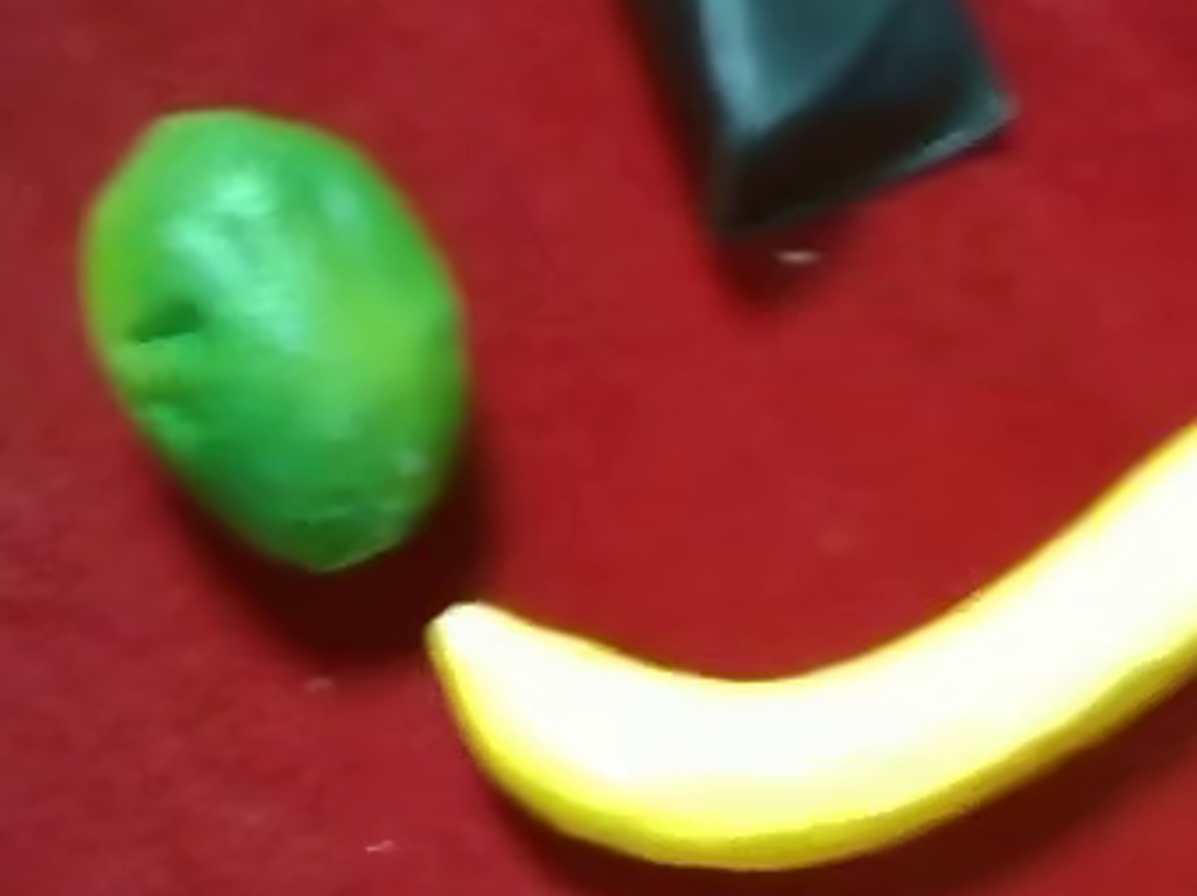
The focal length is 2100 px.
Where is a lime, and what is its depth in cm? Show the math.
Pixel: (271, 288)
Edge pixels: (121, 168), (440, 487)
Apparent span = √((440 - 121)² + (487 - 168)²) = 451 px
True span ≈ 7.8 cm
Depth = focal length × true span / apparent span = 2100 × 7.8 / 451 = 36.3 cm
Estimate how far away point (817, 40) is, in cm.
40.8
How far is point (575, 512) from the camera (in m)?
0.420
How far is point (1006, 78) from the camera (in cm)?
45.0
